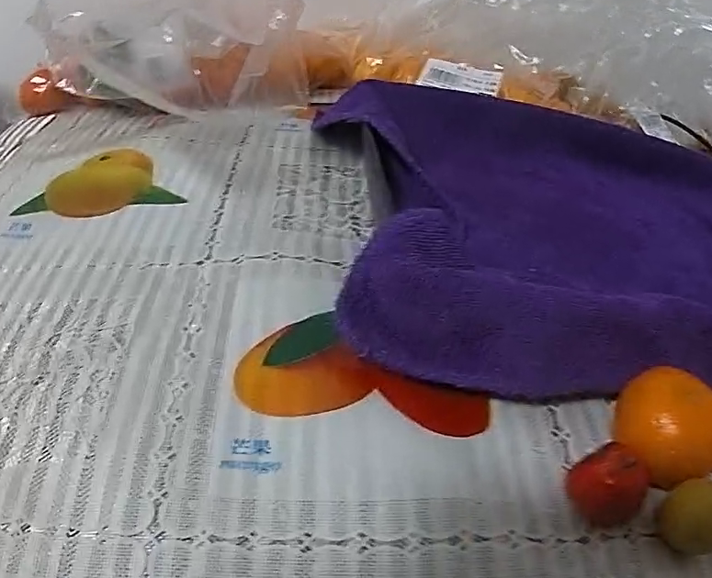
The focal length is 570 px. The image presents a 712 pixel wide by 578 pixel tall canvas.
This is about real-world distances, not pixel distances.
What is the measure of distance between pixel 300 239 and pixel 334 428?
0.10 m

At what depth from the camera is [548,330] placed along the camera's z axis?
0.17m

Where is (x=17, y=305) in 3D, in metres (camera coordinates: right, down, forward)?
(-0.131, -0.002, 0.194)

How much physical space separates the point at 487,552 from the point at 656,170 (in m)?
0.32

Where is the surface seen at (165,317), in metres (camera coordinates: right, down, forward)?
(-0.067, 0.008, 0.194)

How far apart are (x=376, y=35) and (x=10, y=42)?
0.34 m

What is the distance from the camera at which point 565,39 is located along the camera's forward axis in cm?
42.9

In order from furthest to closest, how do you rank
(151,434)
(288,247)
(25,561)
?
(288,247), (151,434), (25,561)

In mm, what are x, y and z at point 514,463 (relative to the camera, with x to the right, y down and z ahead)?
(48, 51, 158)

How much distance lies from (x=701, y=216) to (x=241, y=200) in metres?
0.29

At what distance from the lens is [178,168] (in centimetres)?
28.8

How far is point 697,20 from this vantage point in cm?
42.6

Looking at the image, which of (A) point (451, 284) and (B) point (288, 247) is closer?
(A) point (451, 284)

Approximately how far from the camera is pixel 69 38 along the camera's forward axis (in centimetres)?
28.0

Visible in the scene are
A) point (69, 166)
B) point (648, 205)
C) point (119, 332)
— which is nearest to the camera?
point (119, 332)

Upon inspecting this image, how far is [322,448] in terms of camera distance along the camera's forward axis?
15.5 cm

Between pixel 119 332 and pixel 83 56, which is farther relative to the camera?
pixel 83 56

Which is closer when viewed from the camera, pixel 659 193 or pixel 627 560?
pixel 627 560

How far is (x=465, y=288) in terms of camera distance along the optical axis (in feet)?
0.54

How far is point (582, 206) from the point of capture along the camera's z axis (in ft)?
0.98

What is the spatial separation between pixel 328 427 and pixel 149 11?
270 millimetres

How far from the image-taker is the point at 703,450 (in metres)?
0.14

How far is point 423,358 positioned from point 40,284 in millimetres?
154
